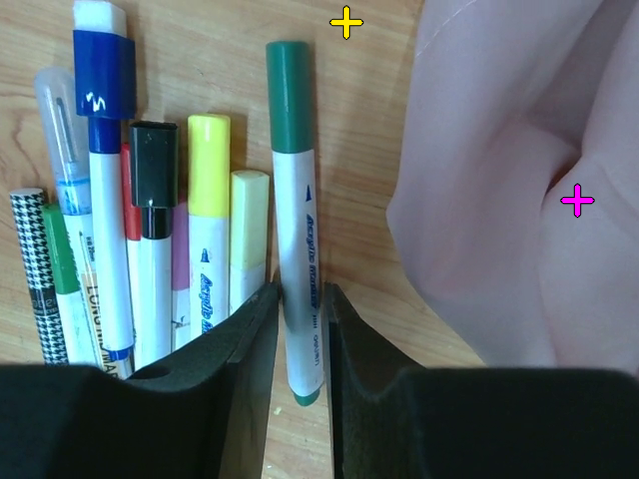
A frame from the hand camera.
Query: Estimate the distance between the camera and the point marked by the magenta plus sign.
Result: 10 centimetres
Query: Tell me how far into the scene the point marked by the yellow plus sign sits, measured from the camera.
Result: 12 centimetres
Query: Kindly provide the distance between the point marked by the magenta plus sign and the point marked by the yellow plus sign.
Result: 8 centimetres
